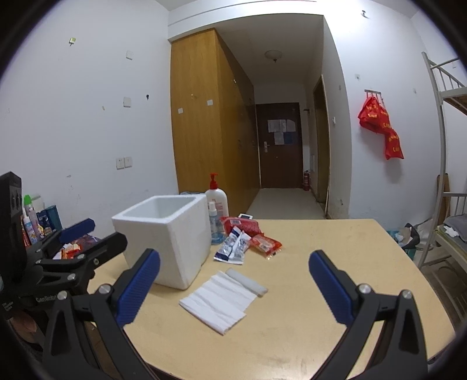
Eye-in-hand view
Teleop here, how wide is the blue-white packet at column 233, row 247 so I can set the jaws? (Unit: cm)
Something like 6.5 cm.
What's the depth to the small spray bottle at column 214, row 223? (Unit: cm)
Roughly 51.9 cm from the viewpoint.
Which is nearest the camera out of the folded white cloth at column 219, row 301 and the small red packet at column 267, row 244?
The folded white cloth is closer.
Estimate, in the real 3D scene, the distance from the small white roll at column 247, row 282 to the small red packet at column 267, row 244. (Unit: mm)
Somewhere around 141 mm.
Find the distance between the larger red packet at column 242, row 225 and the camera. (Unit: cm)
Depth: 52.4 cm.
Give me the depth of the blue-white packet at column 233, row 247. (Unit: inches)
Its depth is about 18.2 in.
